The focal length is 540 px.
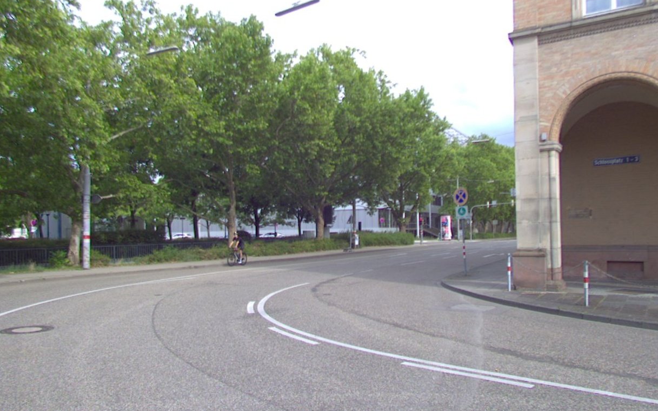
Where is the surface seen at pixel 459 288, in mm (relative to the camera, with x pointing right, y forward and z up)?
(3368, 14045, -2084)

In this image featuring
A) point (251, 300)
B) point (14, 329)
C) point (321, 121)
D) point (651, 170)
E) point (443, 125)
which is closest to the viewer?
point (14, 329)

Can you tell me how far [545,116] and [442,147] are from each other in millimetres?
45560

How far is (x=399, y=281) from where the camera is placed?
17293mm

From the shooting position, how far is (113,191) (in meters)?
31.1

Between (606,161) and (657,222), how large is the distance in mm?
1993

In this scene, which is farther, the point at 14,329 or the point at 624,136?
the point at 624,136

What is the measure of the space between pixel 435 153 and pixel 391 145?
40.6 ft

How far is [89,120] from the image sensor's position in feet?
74.8

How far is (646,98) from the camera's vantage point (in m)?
14.6

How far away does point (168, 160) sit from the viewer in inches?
1473

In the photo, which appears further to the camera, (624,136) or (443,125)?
(443,125)

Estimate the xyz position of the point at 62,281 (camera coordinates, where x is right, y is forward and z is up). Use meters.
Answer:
(-9.44, 18.56, -2.62)

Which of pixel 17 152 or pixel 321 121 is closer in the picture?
pixel 17 152

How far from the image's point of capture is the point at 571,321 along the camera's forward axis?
9184 mm

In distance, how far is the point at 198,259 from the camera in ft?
98.1

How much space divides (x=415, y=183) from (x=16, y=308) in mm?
52103

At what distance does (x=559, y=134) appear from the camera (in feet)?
42.6

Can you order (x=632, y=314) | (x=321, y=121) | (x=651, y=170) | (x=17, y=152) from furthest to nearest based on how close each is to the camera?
(x=321, y=121)
(x=17, y=152)
(x=651, y=170)
(x=632, y=314)

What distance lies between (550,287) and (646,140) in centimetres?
514

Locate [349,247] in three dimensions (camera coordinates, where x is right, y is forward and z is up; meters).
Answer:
(1.75, 47.72, -3.63)

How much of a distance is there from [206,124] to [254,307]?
61.4ft

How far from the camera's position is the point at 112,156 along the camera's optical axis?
80.2 ft
